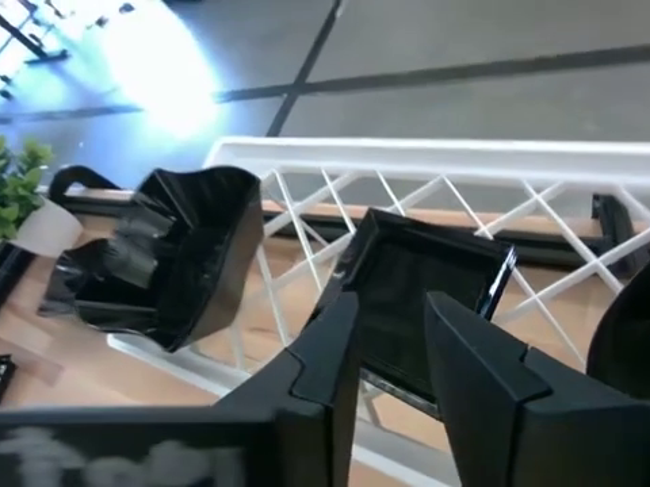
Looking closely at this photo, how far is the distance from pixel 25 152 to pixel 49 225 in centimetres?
9.1

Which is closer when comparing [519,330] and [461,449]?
[461,449]

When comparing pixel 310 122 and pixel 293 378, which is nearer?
pixel 293 378

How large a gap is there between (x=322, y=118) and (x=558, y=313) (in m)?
1.69

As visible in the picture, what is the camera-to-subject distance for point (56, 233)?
23.20 inches

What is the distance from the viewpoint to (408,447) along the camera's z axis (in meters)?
0.15

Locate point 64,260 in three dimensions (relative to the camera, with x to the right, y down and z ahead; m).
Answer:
(-0.310, 0.020, 0.550)

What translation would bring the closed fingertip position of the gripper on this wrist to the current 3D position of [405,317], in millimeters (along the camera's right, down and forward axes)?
(11, 9, 53)

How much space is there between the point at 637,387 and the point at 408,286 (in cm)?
7.8

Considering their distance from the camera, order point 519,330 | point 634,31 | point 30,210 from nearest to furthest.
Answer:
1. point 519,330
2. point 30,210
3. point 634,31

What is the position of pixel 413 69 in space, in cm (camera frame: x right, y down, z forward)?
(35.8, -69.8, 174.3)

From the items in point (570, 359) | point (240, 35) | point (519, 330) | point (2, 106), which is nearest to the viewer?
point (570, 359)

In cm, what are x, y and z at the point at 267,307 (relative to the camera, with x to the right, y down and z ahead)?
(-5.1, 5.8, 40.5)

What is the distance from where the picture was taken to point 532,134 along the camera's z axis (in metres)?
1.33

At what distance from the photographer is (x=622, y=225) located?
0.26 metres

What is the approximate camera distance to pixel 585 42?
1402 millimetres

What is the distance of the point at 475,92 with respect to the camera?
1526 millimetres

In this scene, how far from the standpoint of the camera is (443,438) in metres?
0.28

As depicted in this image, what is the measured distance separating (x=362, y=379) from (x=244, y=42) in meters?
2.72

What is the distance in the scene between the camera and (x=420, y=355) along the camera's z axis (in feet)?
0.50

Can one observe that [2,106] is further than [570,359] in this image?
Yes

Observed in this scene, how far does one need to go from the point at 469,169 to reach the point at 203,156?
2098 millimetres

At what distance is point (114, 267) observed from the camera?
23.9 cm

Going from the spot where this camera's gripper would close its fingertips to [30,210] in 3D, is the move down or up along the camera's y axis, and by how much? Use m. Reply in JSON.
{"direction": "up", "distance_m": 0.057}

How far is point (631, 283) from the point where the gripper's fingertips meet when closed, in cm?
7.1

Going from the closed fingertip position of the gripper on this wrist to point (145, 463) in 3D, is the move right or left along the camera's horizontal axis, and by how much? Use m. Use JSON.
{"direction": "left", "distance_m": 0.033}

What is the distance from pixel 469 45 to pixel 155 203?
1724 mm
